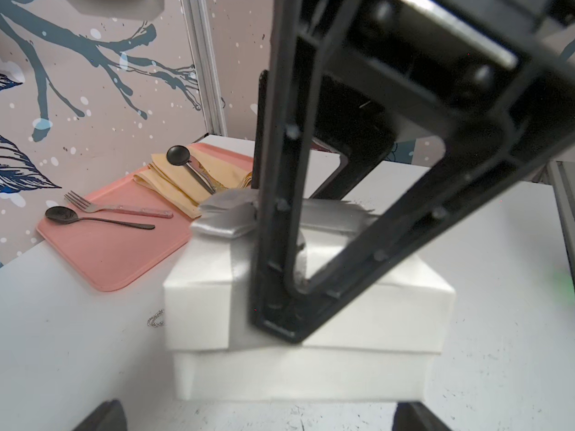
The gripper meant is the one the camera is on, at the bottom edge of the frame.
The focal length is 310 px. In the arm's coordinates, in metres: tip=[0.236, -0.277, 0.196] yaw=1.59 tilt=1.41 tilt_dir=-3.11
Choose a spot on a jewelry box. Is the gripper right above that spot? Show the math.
Jewelry box: at (201, 311)
Going straight down, the gripper lands at: (258, 412)
Gap right in the image ≈ -0.009 m
Gap up in the image ≈ 0.004 m
Image right, in the arm's axes = (cos(yaw), sin(yaw)) = (cos(1.59), sin(1.59)) = (-0.019, 1.000)
Image up, in the arm's axes = (-sin(yaw), cos(yaw)) = (-1.000, -0.019)
Move = gap right × image right + gap up × image up = -0.009 × (-0.019, 1.000) + 0.004 × (-1.000, -0.019) = (-0.004, -0.009) m
Goal = tip + move = (0.236, -0.277) + (-0.004, -0.009) = (0.232, -0.286) m
Length of the move = √((-0.004)² + (-0.009)²) = 0.010 m
Lined up (within 0.02 m)? 0.010 < 0.02, so yes
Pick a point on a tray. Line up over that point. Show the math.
Tray: at (114, 249)
Going straight down, the gripper lands at: (258, 412)
Gap right in the image ≈ -0.241 m
Gap up in the image ≈ 0.330 m
Image right, in the arm's axes = (cos(yaw), sin(yaw)) = (cos(1.59), sin(1.59)) = (-0.019, 1.000)
Image up, in the arm's axes = (-sin(yaw), cos(yaw)) = (-1.000, -0.019)
Move = gap right × image right + gap up × image up = -0.241 × (-0.019, 1.000) + 0.330 × (-1.000, -0.019) = (-0.325, -0.247) m
Goal = tip + move = (0.236, -0.277) + (-0.325, -0.247) = (-0.089, -0.524) m
Length of the move = √((-0.325)² + (-0.247)²) = 0.408 m
Lined up already (within 0.02 m)? 0.408 ≥ 0.02, so no
